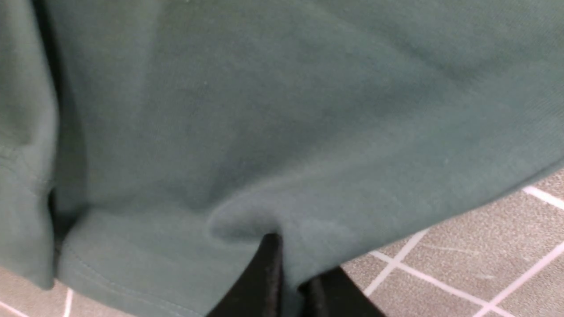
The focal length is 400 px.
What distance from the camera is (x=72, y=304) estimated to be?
0.669 ft

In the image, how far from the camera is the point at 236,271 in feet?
0.520

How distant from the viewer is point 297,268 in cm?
9.6

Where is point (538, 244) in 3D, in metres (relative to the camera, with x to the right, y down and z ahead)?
(0.088, 0.030, 0.137)

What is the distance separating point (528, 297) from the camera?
150 mm

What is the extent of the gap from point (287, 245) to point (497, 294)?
96mm

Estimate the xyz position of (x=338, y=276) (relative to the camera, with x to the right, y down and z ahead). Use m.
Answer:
(0.013, 0.026, 0.089)

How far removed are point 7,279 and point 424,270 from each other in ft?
0.657

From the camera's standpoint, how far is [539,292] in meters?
0.148

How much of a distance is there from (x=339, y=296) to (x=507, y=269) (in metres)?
0.096

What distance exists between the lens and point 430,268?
0.148 m

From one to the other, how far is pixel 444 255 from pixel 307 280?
75mm

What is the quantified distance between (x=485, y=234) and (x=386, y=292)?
4.4 cm

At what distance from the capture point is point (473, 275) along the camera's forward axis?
0.147 metres

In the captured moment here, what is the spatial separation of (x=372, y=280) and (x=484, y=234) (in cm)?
4.5

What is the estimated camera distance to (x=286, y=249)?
0.342ft

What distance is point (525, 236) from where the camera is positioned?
136mm

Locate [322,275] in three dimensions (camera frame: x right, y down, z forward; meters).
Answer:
(0.009, 0.026, 0.090)
